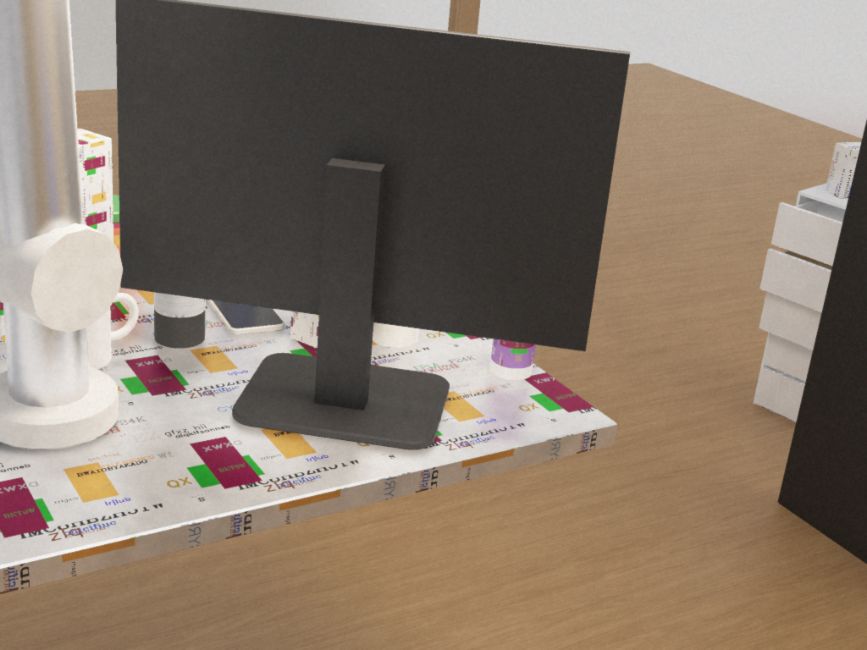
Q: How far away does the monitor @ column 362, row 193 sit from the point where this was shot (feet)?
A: ~4.1 ft.
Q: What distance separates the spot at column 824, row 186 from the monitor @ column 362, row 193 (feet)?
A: ~7.6 ft.
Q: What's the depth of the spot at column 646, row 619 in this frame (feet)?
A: ~8.3 ft.
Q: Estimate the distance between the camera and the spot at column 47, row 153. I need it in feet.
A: ~3.7 ft.
